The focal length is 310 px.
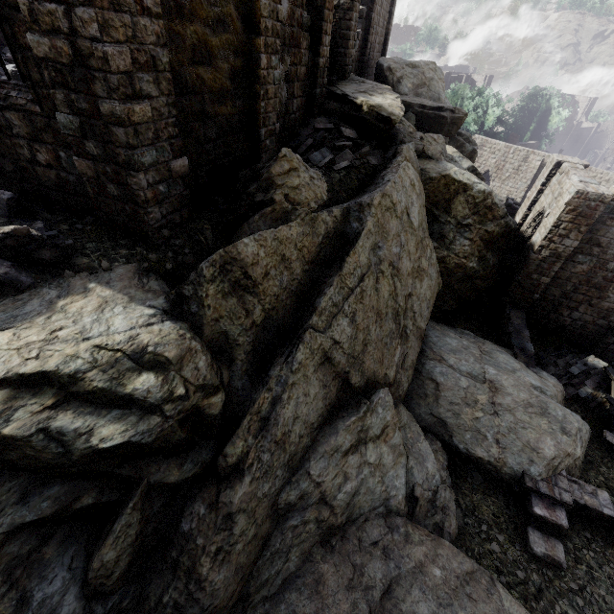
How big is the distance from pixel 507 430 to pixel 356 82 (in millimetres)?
17039

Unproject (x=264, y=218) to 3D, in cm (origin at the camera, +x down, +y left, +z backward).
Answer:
(-190, 92, -658)

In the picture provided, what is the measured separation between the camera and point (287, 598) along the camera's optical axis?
18.4 ft

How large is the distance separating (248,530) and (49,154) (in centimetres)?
792

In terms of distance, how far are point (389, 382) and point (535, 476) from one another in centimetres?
510

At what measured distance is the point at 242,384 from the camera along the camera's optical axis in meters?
5.74

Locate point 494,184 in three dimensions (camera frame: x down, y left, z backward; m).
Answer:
(-13.60, -20.85, -34.12)

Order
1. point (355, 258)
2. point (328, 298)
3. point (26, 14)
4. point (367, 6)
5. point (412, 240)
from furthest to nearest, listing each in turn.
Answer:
1. point (367, 6)
2. point (412, 240)
3. point (355, 258)
4. point (328, 298)
5. point (26, 14)

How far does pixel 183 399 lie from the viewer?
4.50 meters

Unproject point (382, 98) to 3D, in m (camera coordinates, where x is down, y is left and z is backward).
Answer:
(-9.60, -3.47, -14.12)

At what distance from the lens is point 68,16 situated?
405 centimetres

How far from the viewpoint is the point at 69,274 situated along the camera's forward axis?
17.6ft

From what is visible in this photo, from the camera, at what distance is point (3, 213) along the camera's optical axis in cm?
572

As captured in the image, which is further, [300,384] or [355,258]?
[355,258]

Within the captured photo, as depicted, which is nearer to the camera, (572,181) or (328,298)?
(328,298)

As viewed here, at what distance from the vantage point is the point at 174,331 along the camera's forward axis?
4.96 m

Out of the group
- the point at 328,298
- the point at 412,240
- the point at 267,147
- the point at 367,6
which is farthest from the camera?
the point at 367,6

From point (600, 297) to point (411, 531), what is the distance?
14818 millimetres

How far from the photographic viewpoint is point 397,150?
1239 centimetres

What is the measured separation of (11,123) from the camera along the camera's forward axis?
5.88 m

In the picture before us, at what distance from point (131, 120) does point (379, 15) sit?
25.4m

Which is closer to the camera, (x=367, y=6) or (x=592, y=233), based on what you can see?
(x=592, y=233)

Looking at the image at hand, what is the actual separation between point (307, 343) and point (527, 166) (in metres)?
36.4
